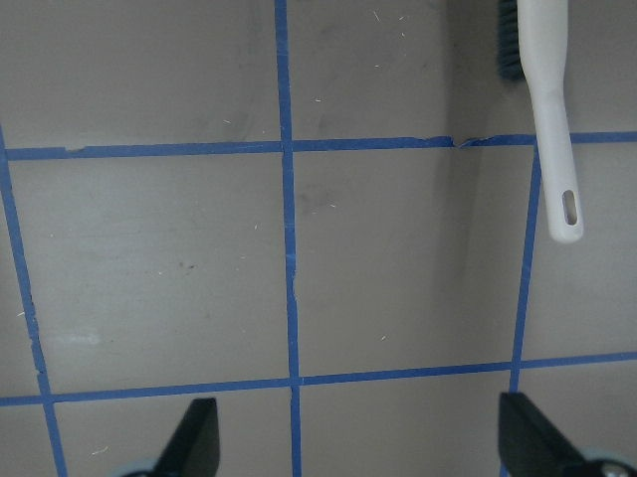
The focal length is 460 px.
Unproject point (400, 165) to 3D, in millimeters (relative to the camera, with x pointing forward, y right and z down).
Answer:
(426, 74, -69)

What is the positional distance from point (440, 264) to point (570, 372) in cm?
20.3

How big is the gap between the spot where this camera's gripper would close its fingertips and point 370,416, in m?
0.362

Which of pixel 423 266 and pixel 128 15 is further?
pixel 423 266

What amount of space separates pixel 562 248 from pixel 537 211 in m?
0.051

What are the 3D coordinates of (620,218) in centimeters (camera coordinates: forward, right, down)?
(46.1, 30.2, -2.2)

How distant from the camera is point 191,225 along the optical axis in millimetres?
421

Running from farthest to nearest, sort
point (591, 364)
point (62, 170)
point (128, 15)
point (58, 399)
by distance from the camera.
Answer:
point (591, 364) > point (58, 399) > point (62, 170) > point (128, 15)

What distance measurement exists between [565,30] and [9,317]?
542mm

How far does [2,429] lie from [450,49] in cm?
56.2

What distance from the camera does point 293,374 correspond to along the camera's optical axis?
0.472 metres

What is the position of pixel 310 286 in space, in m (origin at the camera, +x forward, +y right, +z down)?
(0.448, -0.009, 0.045)

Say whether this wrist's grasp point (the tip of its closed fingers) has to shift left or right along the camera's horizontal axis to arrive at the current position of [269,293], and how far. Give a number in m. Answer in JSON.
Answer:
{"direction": "left", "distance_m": 0.061}

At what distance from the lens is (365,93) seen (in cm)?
40.6

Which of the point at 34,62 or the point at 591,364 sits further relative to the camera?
the point at 591,364

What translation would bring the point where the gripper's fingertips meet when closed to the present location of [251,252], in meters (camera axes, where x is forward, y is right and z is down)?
(0.274, -0.076, -0.046)

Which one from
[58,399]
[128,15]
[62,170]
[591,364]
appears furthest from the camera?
[591,364]

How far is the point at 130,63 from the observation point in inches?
15.00

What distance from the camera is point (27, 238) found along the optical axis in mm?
410

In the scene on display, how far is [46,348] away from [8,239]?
10.9cm

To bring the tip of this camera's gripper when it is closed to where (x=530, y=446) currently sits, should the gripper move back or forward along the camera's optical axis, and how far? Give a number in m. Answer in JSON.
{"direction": "back", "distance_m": 0.038}

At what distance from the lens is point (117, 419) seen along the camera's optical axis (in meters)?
0.466

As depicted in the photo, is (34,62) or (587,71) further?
(587,71)

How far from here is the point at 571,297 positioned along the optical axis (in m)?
0.480

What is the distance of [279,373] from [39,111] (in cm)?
32.2

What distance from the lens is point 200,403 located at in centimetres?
14.1

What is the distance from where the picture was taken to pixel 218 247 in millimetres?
429
